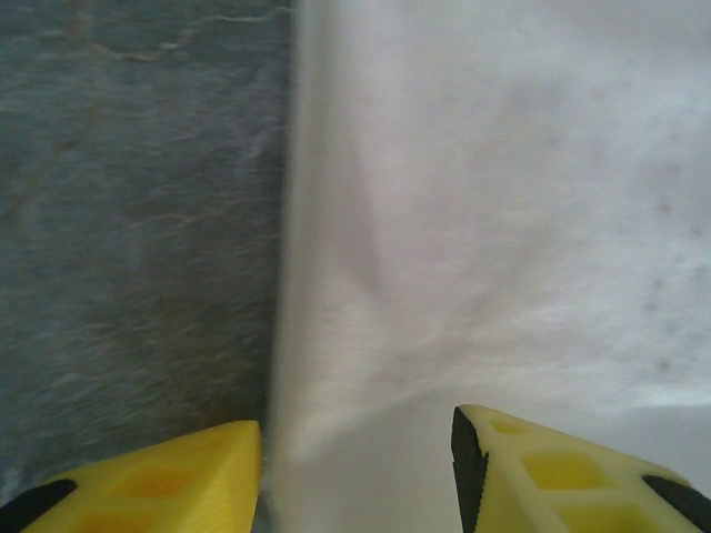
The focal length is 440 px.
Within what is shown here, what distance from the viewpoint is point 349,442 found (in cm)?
11.3

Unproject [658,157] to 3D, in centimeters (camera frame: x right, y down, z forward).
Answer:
(8.9, -3.2, 12.5)

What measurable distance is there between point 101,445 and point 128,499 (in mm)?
41

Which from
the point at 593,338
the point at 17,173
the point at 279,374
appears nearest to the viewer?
the point at 17,173

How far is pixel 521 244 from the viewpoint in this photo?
0.116 meters

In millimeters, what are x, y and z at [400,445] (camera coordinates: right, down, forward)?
(14, 48, 118)

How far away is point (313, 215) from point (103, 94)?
1.88 inches

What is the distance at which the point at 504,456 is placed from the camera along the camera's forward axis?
0.069 metres

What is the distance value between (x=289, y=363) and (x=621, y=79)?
115 millimetres

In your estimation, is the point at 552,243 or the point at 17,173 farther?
the point at 552,243

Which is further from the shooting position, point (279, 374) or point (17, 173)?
point (279, 374)

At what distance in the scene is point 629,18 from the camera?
0.376ft

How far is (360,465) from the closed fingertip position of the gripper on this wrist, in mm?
29

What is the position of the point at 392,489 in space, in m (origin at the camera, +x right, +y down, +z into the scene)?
(0.012, 0.061, 0.120)

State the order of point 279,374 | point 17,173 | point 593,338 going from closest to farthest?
point 17,173 < point 279,374 < point 593,338

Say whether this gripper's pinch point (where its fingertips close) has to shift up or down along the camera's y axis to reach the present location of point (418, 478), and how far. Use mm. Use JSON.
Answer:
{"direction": "down", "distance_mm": 24}

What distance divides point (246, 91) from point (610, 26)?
9.7 centimetres

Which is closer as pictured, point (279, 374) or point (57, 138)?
point (57, 138)

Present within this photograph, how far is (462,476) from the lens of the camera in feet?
0.281

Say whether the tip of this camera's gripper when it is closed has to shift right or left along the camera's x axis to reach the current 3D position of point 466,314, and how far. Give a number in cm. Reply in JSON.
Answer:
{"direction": "right", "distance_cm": 2.9}

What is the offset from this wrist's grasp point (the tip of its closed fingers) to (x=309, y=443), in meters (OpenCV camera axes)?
(-0.011, 0.010, 0.016)

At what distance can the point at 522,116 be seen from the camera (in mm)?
110

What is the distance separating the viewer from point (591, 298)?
0.126 meters

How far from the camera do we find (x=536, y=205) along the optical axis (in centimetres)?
11.6

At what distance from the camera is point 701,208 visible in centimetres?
13.3

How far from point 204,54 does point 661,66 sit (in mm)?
121
